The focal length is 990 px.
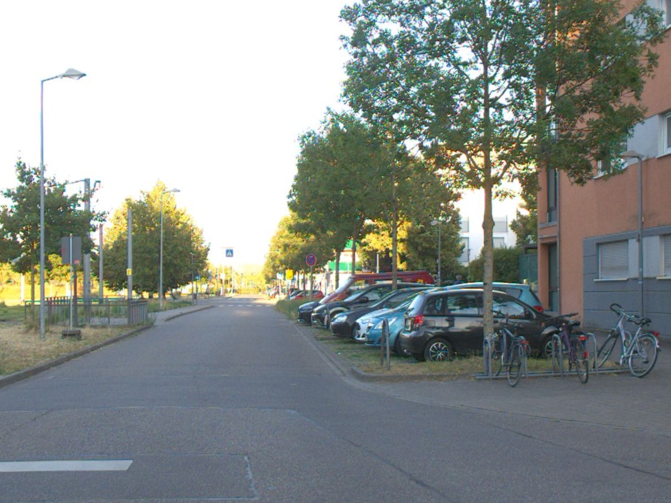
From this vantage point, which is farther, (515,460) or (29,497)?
(515,460)

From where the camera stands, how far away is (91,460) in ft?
29.5

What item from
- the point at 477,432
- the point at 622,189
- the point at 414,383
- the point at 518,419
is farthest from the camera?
the point at 622,189

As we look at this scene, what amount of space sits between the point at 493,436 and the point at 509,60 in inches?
295

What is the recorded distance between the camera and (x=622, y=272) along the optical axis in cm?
2716

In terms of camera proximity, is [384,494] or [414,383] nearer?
[384,494]

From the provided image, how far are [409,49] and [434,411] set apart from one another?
8.37 meters

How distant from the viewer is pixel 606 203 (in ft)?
91.7

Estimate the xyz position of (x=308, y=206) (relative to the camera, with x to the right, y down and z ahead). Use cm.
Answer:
(-137, -218, 5019)

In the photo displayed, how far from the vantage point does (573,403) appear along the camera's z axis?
1390cm

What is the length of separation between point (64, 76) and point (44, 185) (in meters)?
3.05

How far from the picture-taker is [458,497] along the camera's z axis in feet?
24.8

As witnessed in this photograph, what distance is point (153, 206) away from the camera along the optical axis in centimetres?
7671

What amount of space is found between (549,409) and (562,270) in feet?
62.5

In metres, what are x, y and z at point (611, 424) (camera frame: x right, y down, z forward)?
(3.37, 2.01, 12.16)

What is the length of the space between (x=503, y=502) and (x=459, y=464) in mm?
1629

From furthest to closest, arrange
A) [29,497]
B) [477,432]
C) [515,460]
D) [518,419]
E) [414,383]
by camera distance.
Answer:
[414,383]
[518,419]
[477,432]
[515,460]
[29,497]

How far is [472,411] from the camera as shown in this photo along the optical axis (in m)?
13.4

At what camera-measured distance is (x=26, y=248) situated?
102 ft

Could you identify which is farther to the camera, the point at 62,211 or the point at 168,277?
the point at 168,277

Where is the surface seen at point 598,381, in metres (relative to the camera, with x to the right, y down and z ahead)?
(4.28, 2.02, 16.19)

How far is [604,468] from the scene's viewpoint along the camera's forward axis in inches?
352

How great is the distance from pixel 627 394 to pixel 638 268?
38.5 ft
